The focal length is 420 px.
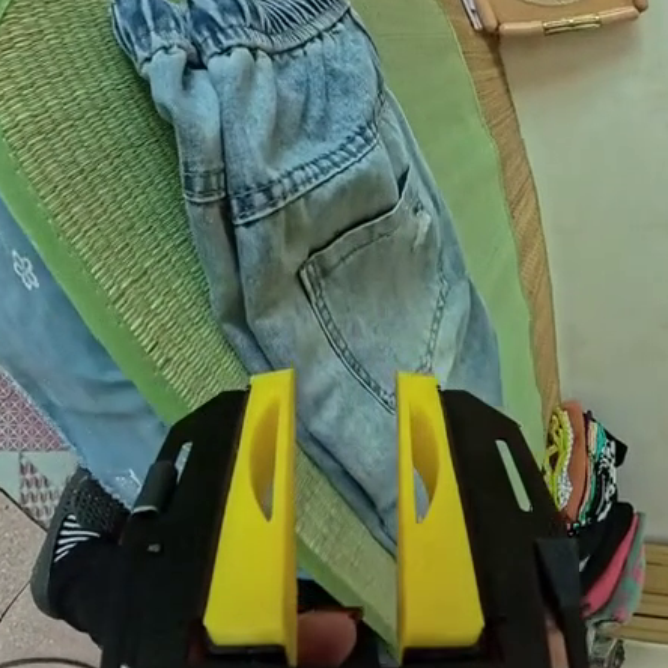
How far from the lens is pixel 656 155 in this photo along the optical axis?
73.5cm

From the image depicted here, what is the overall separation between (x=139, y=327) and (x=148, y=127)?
0.098 metres

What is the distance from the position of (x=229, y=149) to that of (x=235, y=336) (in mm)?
92

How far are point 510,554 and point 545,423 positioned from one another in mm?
1092

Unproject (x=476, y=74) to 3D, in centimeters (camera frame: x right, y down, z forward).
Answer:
(23.9, -45.7, 64.9)

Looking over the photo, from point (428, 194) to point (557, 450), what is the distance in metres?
0.959

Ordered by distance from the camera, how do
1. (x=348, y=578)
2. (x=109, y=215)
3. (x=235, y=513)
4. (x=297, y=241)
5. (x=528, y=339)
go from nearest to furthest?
(x=235, y=513)
(x=109, y=215)
(x=297, y=241)
(x=348, y=578)
(x=528, y=339)

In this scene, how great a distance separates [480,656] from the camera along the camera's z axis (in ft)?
0.174

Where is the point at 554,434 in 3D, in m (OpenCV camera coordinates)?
(0.619, 0.266, 1.069)

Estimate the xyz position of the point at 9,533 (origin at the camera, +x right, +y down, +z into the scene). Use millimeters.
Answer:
(-525, 296, 510)

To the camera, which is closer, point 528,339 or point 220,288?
point 220,288

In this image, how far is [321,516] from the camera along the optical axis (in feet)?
0.885

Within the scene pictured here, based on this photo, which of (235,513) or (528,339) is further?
(528,339)

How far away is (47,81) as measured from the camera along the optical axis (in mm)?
142

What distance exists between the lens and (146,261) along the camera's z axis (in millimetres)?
185

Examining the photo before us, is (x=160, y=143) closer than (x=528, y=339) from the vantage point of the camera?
Yes

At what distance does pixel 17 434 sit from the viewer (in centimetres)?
54.8

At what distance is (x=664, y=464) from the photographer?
1141 mm

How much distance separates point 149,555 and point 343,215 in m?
0.208

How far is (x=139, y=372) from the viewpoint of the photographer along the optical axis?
178mm

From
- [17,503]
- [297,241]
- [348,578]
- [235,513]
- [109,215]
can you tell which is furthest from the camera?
[17,503]

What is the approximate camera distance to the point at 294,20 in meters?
0.211

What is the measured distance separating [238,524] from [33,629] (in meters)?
0.796
